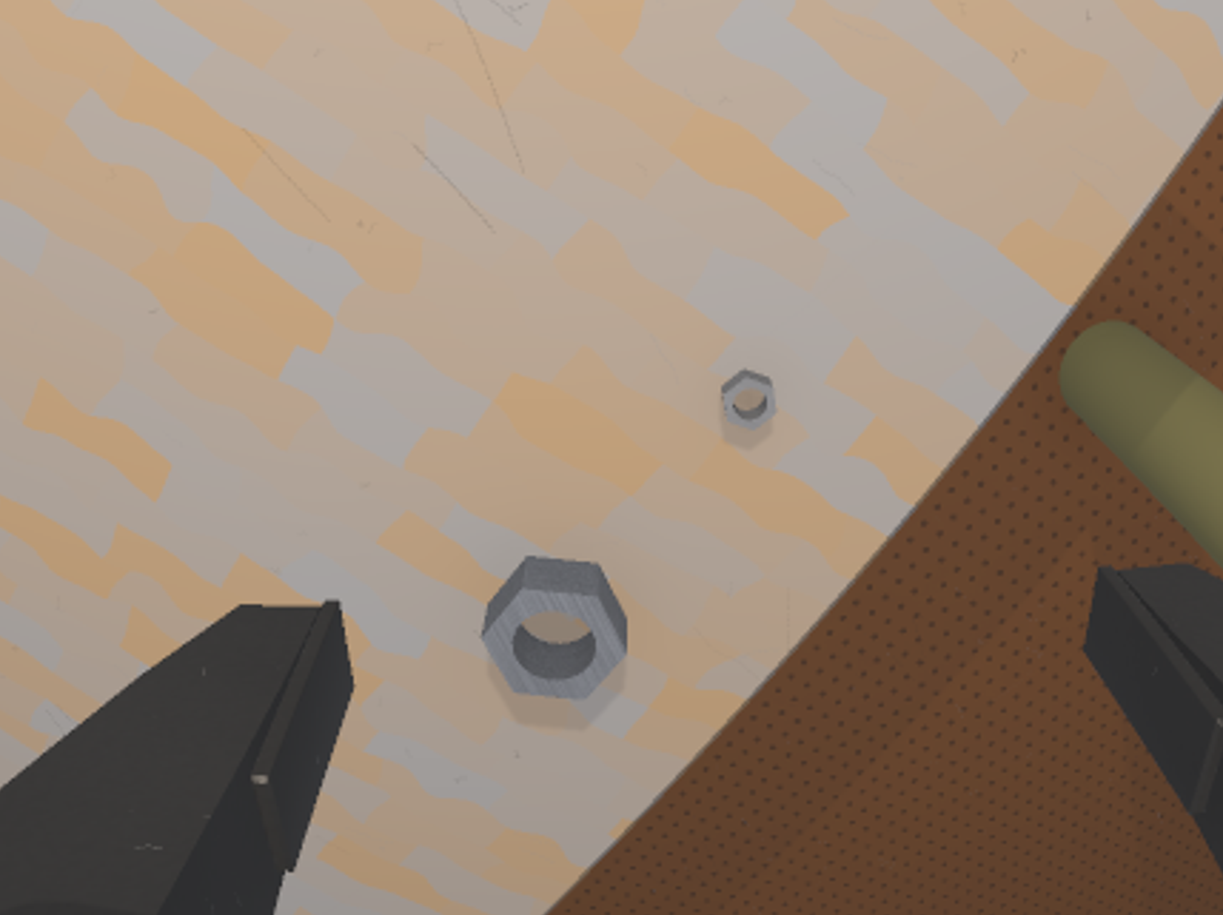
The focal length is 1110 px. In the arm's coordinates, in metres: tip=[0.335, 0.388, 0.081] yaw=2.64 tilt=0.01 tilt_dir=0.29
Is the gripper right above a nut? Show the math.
Nut: at (754, 414)
Going straight down, the gripper lands at: (674, 296)
Gap right in the picture ≈ 0.015 m
Gap up in the picture ≈ -0.023 m
Picture right, in the arm's axes = (cos(yaw), sin(yaw)) = (cos(2.64), sin(2.64)) = (-0.877, 0.481)
Picture up, in the arm's axes = (-sin(yaw), cos(yaw)) = (-0.481, -0.877)
Move = gap right * picture right + gap up * picture up = 0.015 * (-0.877, 0.481) + (-0.023) * (-0.481, -0.877) = (-0.002, 0.027) m
Goal = tip + move = (0.335, 0.388) + (-0.002, 0.027) = (0.333, 0.415) m
Length of the move = sqrt((-0.002)^2 + 0.027^2) = 0.027 m
Lined up (within 0.02 m)? 0.027 >= 0.02, so no
